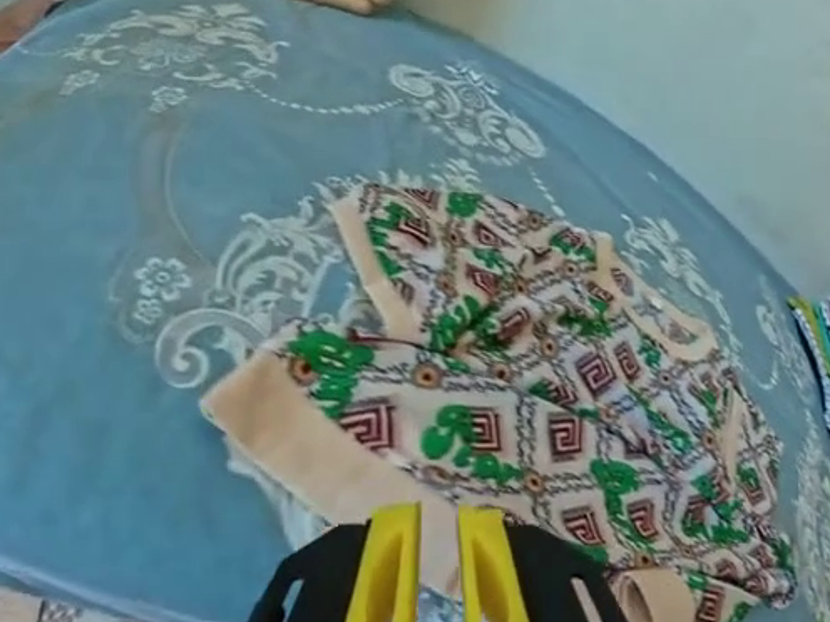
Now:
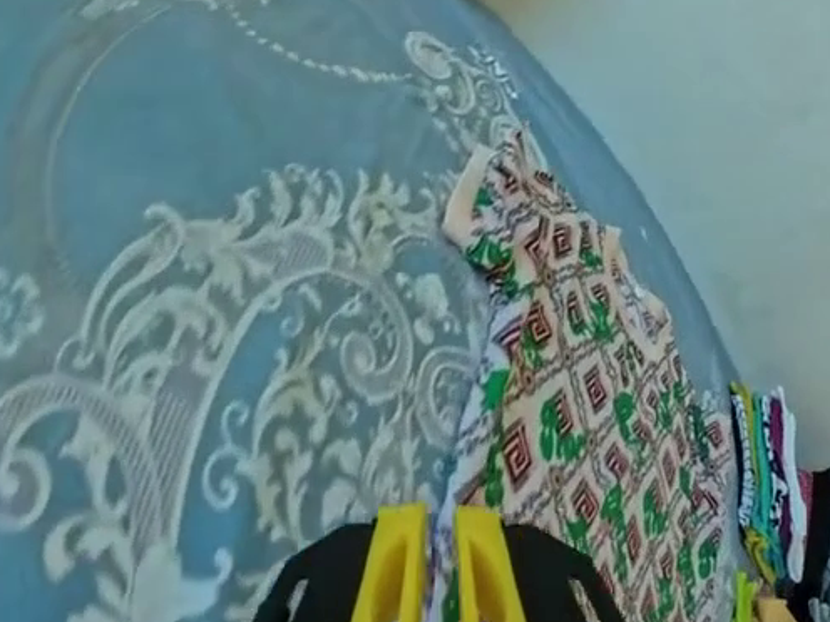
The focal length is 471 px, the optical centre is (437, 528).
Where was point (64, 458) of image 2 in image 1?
[216, 350]
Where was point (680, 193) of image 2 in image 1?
[676, 134]
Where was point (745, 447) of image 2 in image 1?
[816, 355]
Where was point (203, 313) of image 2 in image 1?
[293, 268]
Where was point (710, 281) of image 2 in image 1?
[736, 208]
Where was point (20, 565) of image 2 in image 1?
[188, 409]
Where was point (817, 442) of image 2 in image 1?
out of view
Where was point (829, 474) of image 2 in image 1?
out of view
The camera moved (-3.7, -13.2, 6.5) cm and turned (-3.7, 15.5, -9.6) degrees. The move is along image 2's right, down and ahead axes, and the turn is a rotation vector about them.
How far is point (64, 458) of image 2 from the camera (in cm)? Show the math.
Match in image 1: (216, 350)
Lens distortion: too large to triangulate
Depth by eye ~ 15.6 cm
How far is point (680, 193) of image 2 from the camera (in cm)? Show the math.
Match in image 1: (676, 134)
Lens distortion: too large to triangulate
Depth by eye ~ 68.0 cm
